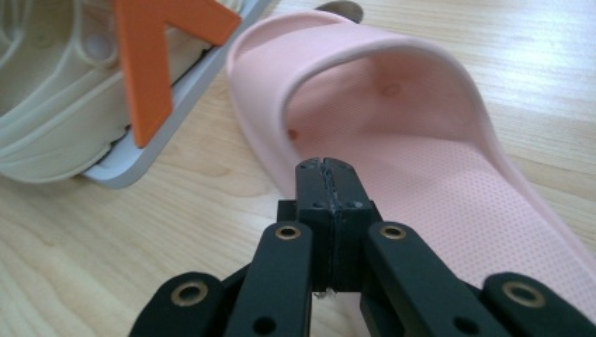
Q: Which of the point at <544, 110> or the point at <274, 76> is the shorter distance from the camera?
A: Closer: the point at <274, 76>
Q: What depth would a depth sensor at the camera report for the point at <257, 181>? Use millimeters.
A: About 190 mm from the camera.
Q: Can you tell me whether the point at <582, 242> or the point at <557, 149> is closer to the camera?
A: The point at <582, 242> is the nearer one.
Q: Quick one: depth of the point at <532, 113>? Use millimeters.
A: Somewhere near 170 mm.
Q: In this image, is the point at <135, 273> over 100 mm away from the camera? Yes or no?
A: Yes.
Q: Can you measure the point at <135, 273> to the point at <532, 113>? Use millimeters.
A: That's roughly 244 mm.
